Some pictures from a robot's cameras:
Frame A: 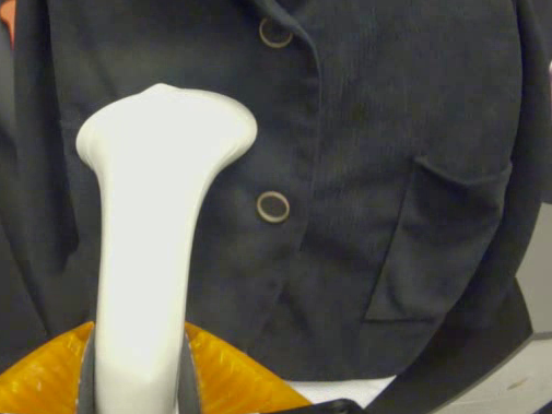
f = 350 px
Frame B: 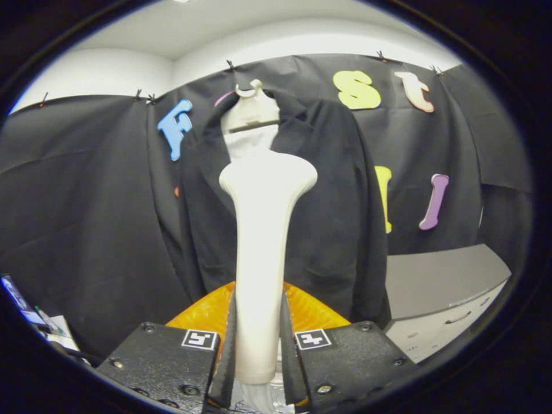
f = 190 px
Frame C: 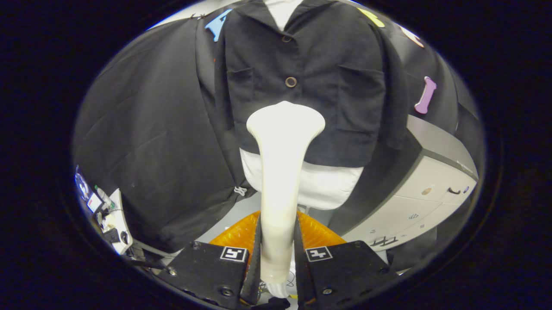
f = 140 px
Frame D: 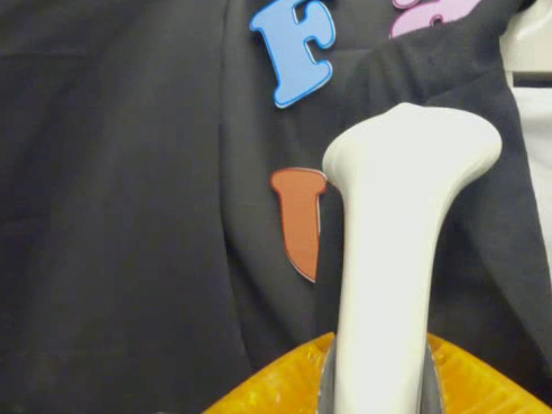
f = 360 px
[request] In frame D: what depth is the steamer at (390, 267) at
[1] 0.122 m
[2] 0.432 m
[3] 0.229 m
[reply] 1
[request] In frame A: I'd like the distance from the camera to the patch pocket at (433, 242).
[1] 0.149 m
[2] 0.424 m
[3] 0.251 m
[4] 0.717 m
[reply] 3
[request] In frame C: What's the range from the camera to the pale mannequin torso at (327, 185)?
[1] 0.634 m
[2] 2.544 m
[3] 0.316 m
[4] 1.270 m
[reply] 3
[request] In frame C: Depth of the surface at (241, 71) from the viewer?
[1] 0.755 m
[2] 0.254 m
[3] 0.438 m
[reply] 2
